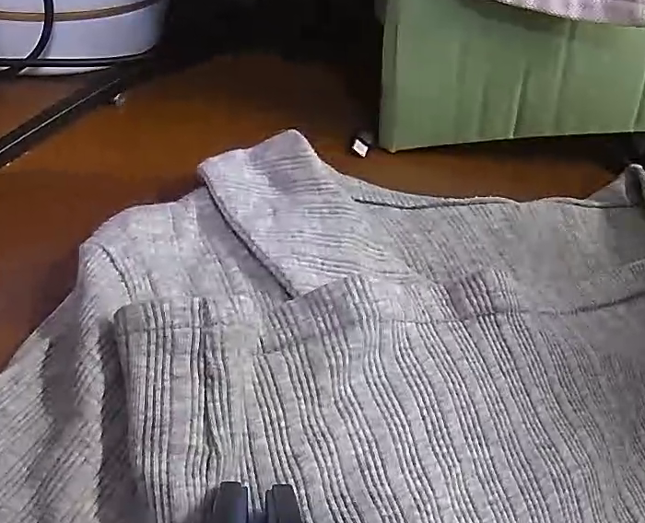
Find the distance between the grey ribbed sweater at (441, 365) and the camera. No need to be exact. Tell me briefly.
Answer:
That's 21 cm.
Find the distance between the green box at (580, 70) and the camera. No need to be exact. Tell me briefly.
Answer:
That's 32 cm.
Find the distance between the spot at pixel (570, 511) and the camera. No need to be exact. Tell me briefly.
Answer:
That's 19 cm.
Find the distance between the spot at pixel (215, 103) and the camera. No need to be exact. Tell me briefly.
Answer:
That's 31 cm.
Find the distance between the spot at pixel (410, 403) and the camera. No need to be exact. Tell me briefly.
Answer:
That's 20 cm.
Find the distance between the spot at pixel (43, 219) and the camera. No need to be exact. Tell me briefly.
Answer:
That's 23 cm.
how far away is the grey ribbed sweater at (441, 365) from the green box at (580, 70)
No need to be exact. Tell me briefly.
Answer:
Just about 20 cm.
